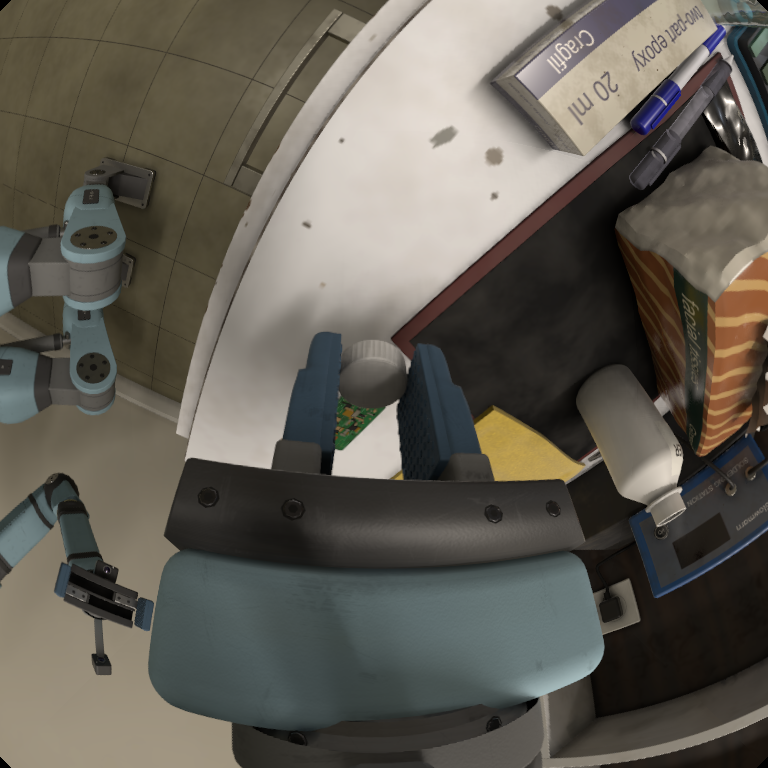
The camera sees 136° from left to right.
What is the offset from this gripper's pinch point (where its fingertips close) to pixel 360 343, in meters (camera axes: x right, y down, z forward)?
(-0.004, -0.012, -0.007)

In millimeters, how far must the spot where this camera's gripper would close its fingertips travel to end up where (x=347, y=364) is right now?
15

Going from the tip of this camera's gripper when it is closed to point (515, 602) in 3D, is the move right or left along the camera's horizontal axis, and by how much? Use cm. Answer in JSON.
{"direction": "right", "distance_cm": 3.1}

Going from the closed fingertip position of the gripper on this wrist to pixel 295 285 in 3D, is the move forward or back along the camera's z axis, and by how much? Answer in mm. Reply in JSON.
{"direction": "forward", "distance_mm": 20}

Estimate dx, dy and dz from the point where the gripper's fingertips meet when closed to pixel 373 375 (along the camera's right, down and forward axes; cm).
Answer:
(0.1, 0.1, -0.9)

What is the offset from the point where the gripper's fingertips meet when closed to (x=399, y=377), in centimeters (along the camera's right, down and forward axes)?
(1.1, 0.1, -0.8)

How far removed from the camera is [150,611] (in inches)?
8.93

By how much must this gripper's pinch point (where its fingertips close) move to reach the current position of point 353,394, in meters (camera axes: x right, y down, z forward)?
(-0.007, 0.008, -0.003)

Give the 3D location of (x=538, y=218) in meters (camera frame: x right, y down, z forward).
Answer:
(0.073, -0.078, 0.127)

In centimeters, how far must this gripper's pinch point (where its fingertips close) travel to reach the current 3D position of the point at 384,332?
5.0

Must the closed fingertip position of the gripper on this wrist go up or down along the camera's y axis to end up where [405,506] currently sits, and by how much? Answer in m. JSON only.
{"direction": "down", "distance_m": 0.029}

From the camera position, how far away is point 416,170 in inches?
4.55

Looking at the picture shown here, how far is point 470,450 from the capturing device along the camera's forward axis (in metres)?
0.086

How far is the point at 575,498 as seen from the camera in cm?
30.8

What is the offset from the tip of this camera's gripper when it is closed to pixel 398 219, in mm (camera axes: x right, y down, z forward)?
(11, -70, 0)

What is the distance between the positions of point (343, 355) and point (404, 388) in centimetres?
2.8

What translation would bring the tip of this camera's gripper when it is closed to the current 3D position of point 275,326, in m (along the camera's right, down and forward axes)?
(-0.054, -0.028, 0.036)

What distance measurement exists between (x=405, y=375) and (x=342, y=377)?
0.024 m

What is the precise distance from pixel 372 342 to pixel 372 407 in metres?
0.028

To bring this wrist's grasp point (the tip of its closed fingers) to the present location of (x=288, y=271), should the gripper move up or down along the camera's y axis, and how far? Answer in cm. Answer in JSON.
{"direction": "up", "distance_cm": 5.1}
